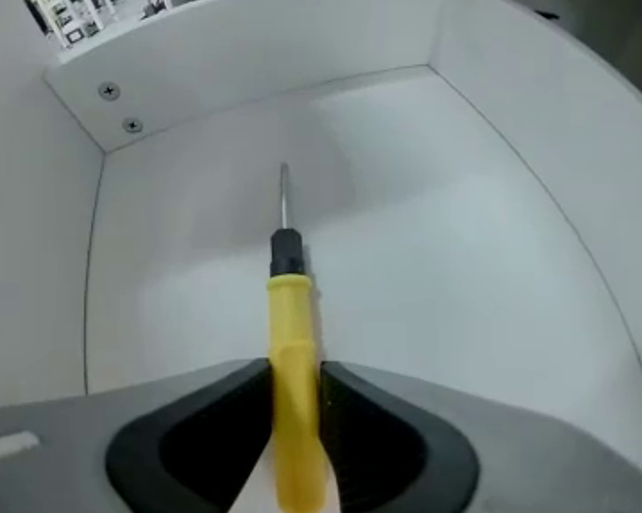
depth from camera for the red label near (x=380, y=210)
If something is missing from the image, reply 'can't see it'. can't see it
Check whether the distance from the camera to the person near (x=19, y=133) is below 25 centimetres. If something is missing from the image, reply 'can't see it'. can't see it
Guess how far the screwdriver near (x=292, y=317) is from the lens. If something is missing from the image, reply 'can't see it'. About 11.2 centimetres.
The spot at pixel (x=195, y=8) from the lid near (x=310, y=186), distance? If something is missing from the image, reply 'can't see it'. can't see it
Work out how far the spot at pixel (x=447, y=93) is from the camera's viewpoint. About 17.5 centimetres.
